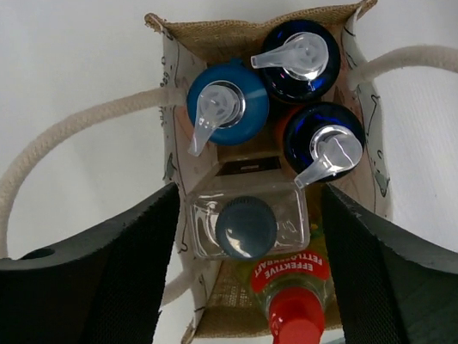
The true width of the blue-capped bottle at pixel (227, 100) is 53 millimetres.
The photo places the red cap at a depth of 172 millimetres.
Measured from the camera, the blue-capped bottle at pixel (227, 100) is 185 millimetres away.
